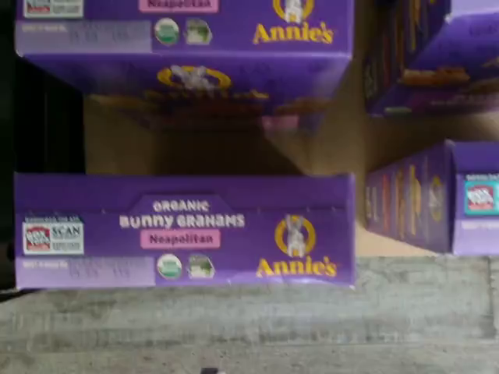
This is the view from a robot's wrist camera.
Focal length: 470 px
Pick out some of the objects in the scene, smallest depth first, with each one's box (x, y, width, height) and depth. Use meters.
1. purple snack box: [15, 175, 340, 114], 0.188 m
2. purple snack box: [366, 141, 133, 115], 0.189 m
3. purple snack box: [16, 0, 338, 128], 0.202 m
4. purple snack box: [363, 0, 136, 116], 0.237 m

